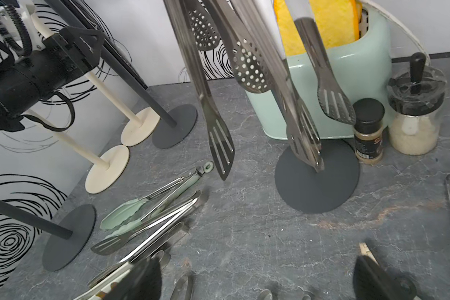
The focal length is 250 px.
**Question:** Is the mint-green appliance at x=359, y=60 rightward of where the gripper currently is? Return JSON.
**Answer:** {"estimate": true}

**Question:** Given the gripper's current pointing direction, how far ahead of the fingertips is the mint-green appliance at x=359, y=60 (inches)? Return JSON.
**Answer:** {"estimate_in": 9.9}

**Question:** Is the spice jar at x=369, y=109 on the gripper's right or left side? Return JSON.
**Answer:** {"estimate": "right"}

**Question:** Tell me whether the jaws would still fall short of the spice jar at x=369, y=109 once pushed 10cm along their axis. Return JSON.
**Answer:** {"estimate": true}

